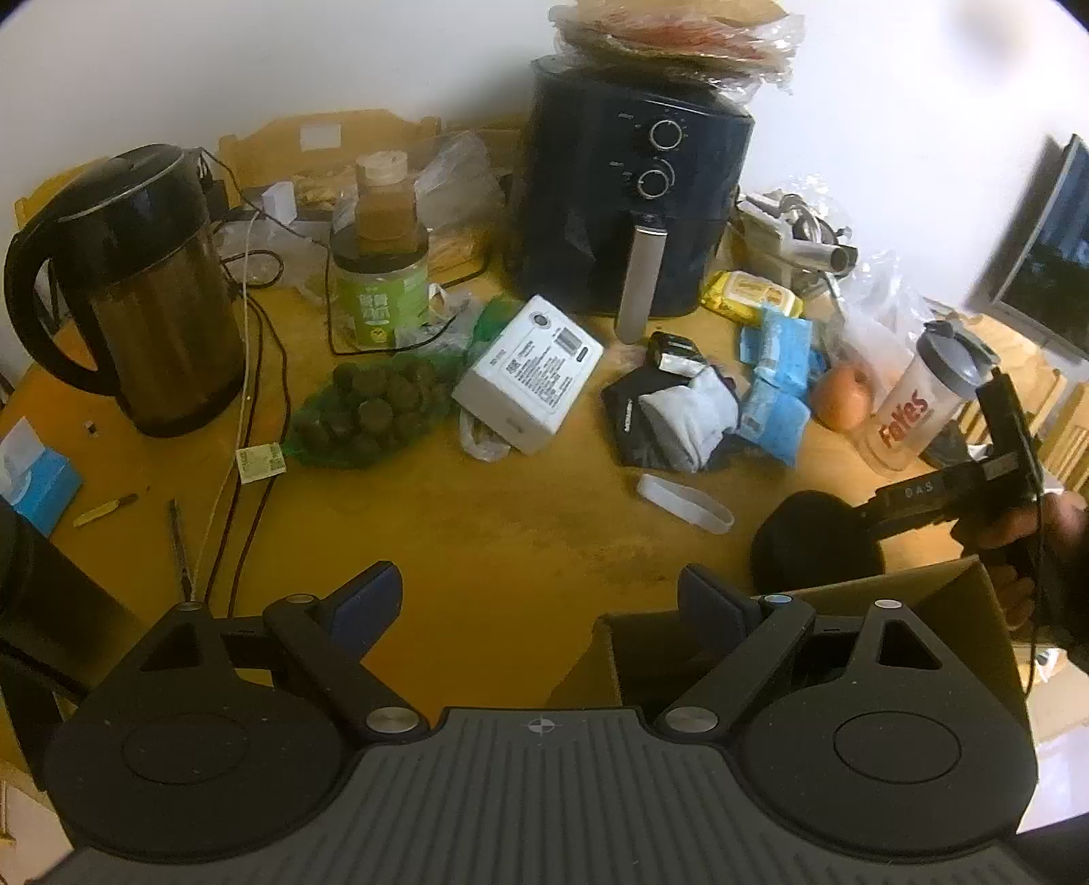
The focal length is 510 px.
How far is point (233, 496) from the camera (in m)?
0.364
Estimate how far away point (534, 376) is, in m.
0.409
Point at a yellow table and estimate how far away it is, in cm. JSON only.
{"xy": [516, 519], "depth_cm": 39.3}
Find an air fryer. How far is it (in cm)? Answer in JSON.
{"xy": [637, 190], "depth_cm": 42.7}
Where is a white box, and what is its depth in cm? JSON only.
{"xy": [528, 374], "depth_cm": 40.8}
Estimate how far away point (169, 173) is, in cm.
26.0
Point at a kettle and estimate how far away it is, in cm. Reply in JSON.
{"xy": [129, 293], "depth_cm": 28.3}
